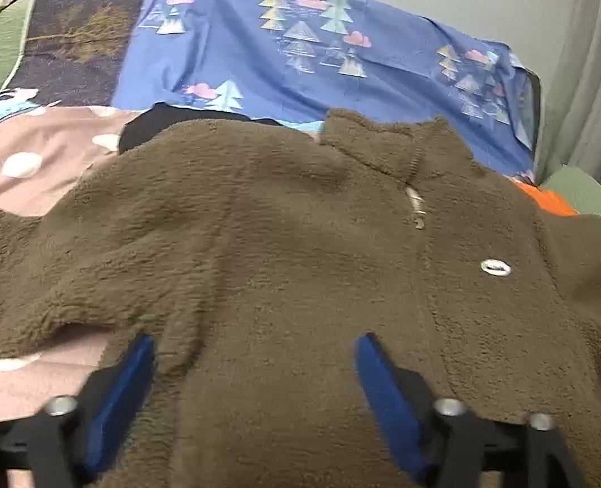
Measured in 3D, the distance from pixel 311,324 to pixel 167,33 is 96.3cm.
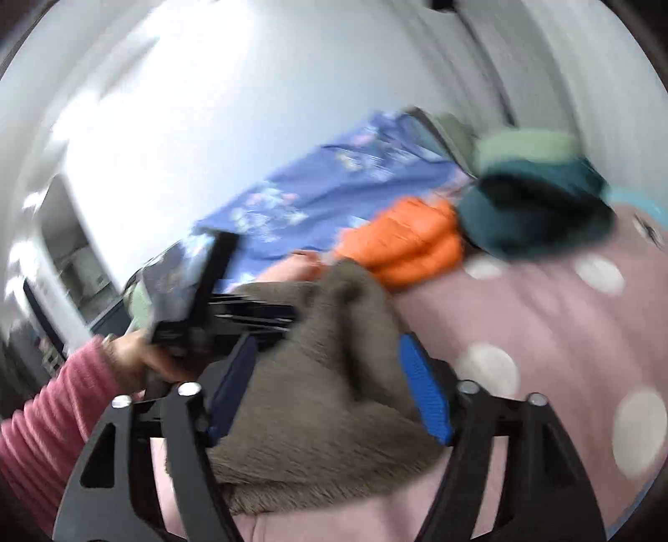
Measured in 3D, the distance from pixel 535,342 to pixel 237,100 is 159.1cm.
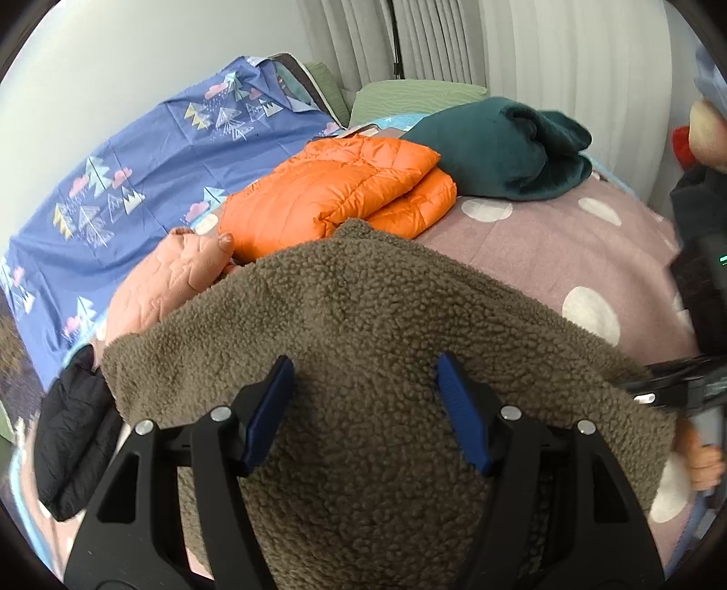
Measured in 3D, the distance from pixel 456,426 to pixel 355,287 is 9.1cm.
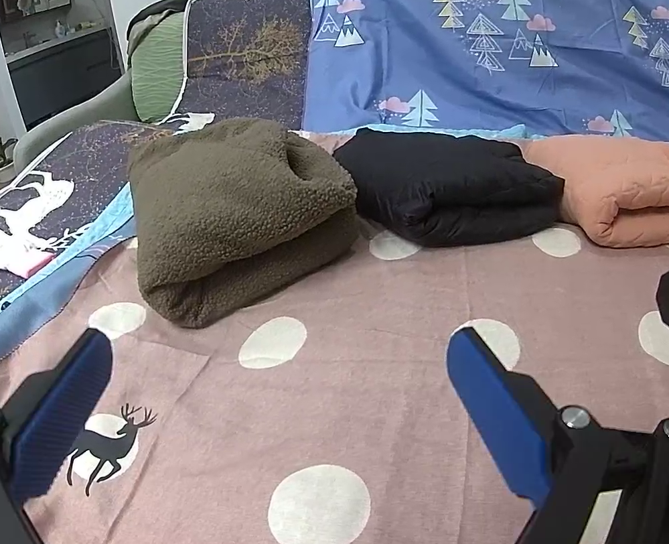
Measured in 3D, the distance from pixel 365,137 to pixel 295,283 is 31.5cm.
